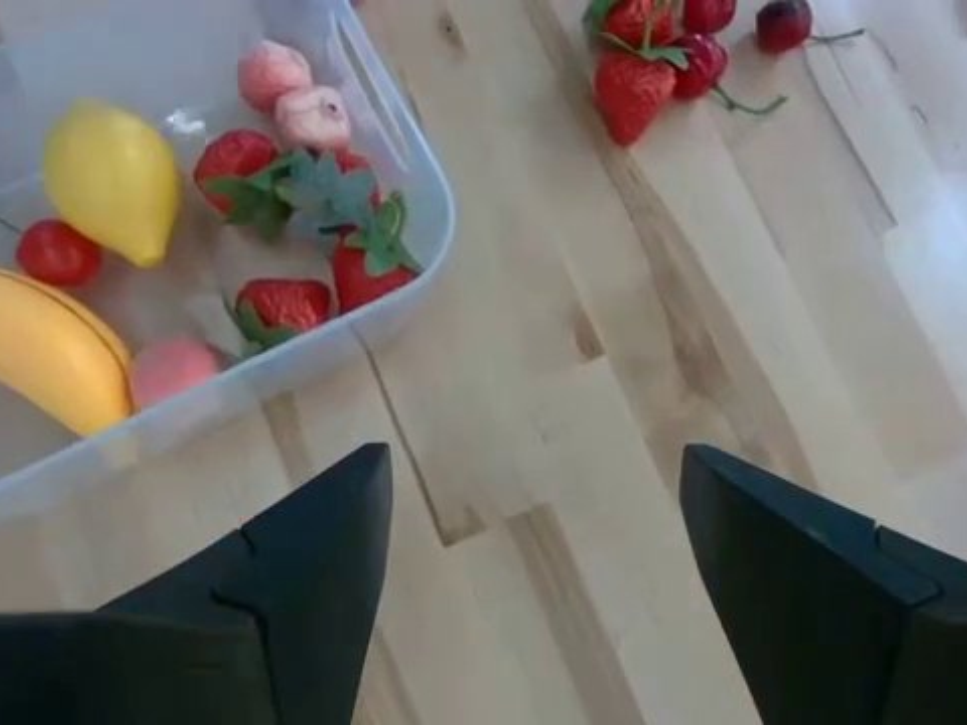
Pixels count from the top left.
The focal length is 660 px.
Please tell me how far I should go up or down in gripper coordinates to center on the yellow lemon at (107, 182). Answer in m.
0.035m up.
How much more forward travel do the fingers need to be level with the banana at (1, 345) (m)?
~0.102m.
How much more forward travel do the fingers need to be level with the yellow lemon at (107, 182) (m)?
~0.128m.
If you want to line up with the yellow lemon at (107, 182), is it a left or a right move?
Left.
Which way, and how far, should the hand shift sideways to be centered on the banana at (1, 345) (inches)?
6.7in left.
